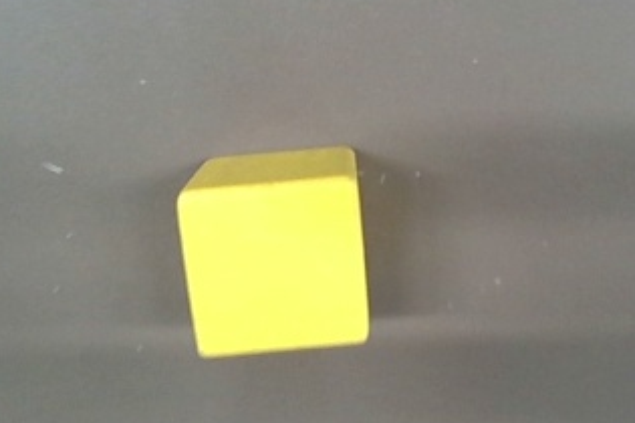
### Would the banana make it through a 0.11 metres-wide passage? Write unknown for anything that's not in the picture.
unknown

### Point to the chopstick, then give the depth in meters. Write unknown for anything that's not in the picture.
unknown

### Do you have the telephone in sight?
No.

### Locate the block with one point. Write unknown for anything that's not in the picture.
(x=275, y=252)

